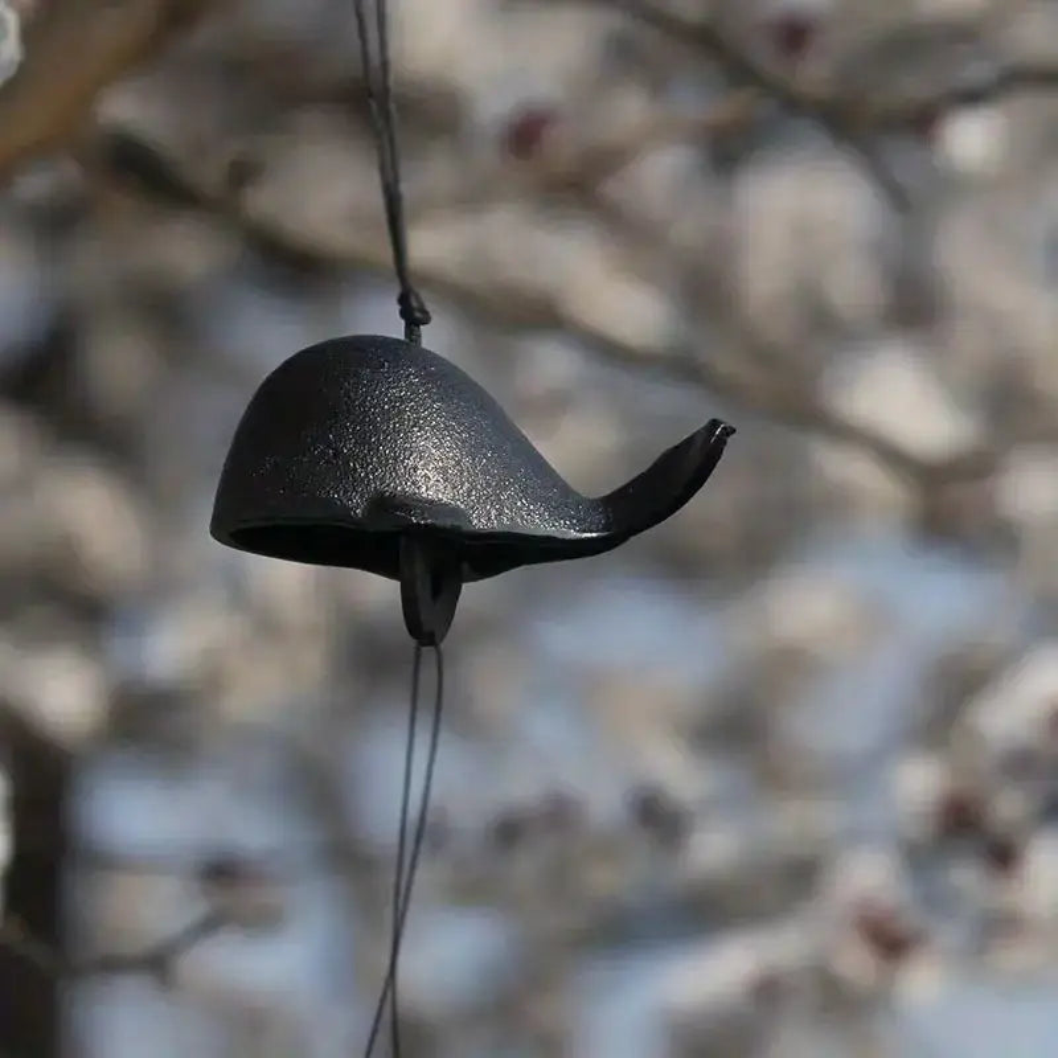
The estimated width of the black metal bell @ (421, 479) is 3.8cm.
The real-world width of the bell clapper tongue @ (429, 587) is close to 0.8cm.
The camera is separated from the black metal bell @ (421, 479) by 26.0cm.
